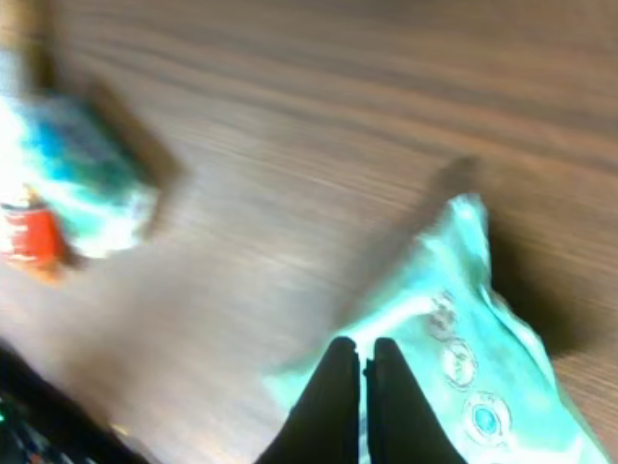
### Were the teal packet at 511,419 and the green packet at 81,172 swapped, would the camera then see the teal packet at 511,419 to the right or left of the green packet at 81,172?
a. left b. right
a

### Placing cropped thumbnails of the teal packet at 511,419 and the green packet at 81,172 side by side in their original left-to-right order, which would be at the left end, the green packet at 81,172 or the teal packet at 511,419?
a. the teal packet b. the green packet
b

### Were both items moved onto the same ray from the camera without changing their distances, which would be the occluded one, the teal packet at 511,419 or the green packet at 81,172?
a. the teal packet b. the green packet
b

